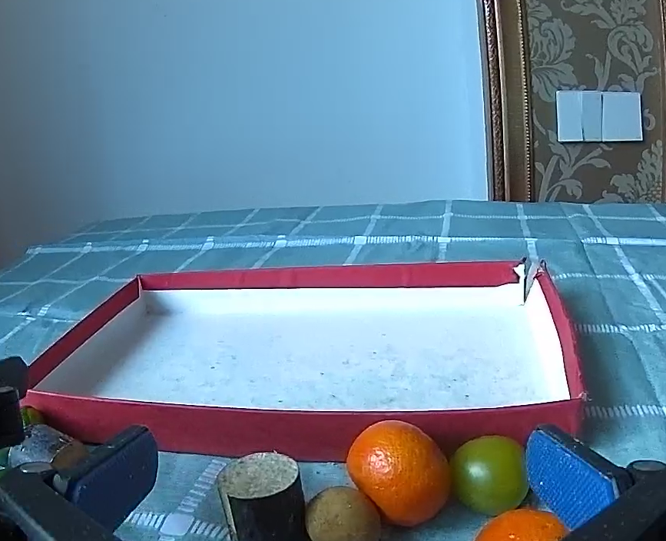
Estimate how far from the lens the dark cylinder at pixel 263,508 is. No need to be exact. Don't use digits. Answer: eight inches
What's the distance to the large orange at pixel 399,471 from the camera position? No need to be exact. Don't use digits. Answer: eight inches
Pixel 526,1 is how far from the dark cylinder at pixel 263,508? No need to be exact. Don't use digits. Answer: thirty-six inches
the depth at pixel 526,1? No need to be exact. Don't use digits. Answer: thirty-three inches
Camera distance of the small brown fruit at pixel 342,521? No need to be exact. Don't use digits. Answer: eight inches
What is the distance between the camera and the green round fruit at pixel 489,475? No need to be exact. Don't use digits. Answer: eight inches
